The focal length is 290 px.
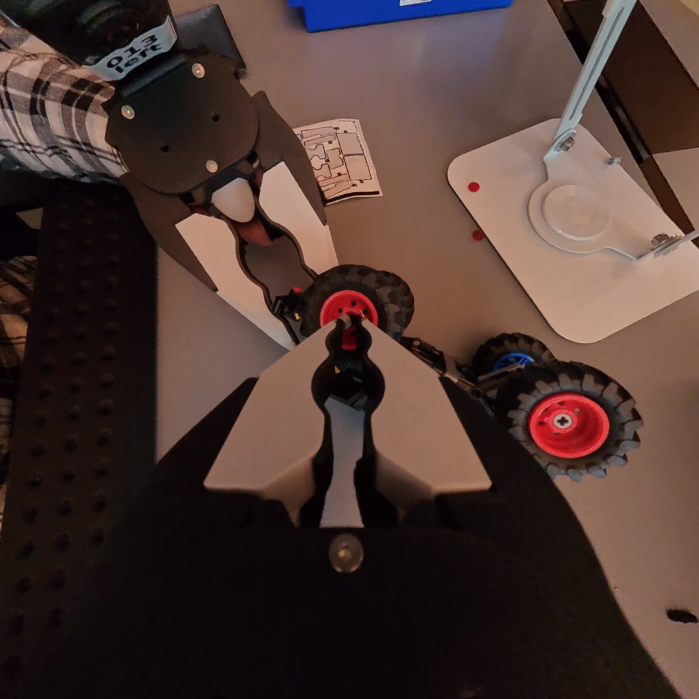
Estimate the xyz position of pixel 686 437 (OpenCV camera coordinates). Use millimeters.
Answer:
(269, 70, 234)

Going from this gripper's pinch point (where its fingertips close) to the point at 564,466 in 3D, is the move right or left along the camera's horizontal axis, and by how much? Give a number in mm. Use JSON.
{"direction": "right", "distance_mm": 99}

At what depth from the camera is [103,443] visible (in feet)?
0.712

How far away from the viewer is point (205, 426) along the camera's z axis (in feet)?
0.253

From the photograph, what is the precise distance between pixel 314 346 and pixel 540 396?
10.7 cm

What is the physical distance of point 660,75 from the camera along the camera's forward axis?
343 millimetres

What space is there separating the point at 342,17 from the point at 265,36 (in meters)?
0.097

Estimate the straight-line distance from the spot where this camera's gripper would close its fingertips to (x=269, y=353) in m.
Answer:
0.127

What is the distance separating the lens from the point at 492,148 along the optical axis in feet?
1.023

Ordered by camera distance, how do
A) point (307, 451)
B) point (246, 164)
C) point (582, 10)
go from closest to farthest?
point (307, 451), point (246, 164), point (582, 10)

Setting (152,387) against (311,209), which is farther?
(152,387)

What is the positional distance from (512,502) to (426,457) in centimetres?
1.9

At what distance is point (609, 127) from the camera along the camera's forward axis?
32.2 cm

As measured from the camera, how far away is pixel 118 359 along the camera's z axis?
23.5cm

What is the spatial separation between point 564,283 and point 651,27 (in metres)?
0.397

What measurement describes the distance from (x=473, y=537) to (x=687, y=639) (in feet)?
0.986

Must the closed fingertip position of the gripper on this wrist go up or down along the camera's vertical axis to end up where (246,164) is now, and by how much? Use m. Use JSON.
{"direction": "up", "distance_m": 0.087}

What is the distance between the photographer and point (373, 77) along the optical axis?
1.135 ft

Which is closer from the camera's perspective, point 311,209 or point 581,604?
point 581,604

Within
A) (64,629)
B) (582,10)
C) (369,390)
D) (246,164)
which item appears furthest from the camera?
(582,10)

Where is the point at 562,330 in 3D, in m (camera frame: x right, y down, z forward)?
(0.186, -0.017, 0.257)

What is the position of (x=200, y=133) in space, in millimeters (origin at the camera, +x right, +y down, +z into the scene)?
(-77, -112, 151)

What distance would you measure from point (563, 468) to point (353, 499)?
14.3 cm

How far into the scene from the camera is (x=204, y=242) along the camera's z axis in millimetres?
165

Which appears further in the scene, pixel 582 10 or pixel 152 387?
pixel 582 10

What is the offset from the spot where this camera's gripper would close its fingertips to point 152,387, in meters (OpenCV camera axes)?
(-0.164, 0.047, 0.091)

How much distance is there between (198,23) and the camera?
0.348 metres
